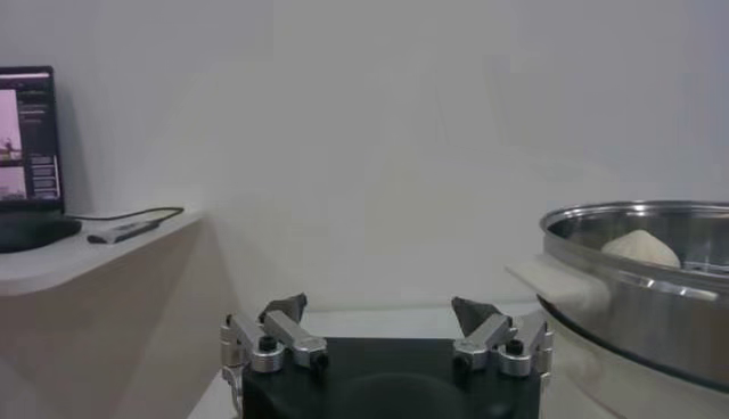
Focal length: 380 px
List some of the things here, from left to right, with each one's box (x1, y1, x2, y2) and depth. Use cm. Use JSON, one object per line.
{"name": "black monitor", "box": [0, 66, 64, 213], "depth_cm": 63.7}
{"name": "silver steamer pot", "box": [541, 202, 729, 393], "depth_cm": 23.8}
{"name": "white steamed bun", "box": [601, 230, 681, 269], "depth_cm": 39.9}

